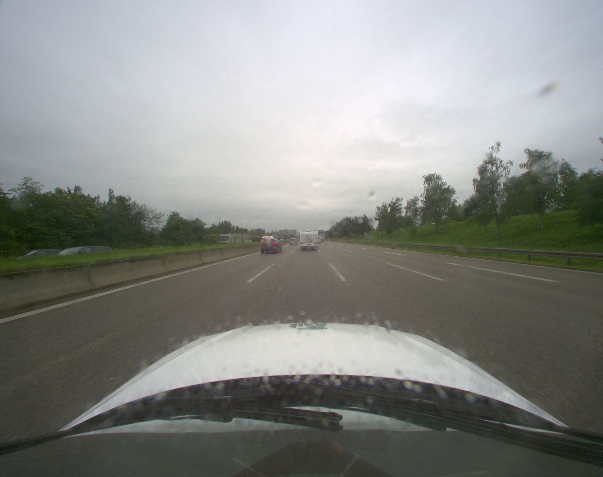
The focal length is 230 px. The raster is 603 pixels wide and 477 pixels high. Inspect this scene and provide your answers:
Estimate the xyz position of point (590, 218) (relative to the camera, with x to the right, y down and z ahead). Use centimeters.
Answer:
(2406, -160, 1906)

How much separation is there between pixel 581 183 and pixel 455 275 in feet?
88.1

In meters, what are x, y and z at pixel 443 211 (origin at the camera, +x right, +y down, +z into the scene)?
(25.04, -4.65, 41.05)

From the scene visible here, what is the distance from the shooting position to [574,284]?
7143mm

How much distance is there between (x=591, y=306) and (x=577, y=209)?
22.2m

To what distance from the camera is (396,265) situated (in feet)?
41.6

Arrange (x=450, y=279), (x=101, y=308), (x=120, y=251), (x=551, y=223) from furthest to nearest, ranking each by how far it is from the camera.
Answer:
1. (x=551, y=223)
2. (x=120, y=251)
3. (x=450, y=279)
4. (x=101, y=308)

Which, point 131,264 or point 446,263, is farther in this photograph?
point 446,263

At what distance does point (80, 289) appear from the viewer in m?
6.46

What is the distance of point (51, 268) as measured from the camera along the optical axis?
6.10 meters

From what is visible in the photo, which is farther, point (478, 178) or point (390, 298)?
point (478, 178)

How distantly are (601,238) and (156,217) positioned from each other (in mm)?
69981

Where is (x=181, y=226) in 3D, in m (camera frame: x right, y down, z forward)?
(-36.93, -3.14, 66.86)

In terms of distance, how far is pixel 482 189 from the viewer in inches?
1096

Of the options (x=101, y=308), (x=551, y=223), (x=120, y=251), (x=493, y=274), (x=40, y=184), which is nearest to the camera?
(x=101, y=308)

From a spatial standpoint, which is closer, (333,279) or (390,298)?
(390,298)

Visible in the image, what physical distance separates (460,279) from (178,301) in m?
9.13

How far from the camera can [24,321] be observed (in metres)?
4.25

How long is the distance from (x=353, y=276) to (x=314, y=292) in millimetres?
3262

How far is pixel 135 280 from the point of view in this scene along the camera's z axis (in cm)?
846

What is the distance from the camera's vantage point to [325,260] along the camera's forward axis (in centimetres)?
1562

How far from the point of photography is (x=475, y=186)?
93.6 feet

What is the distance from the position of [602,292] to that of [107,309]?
40.7 ft
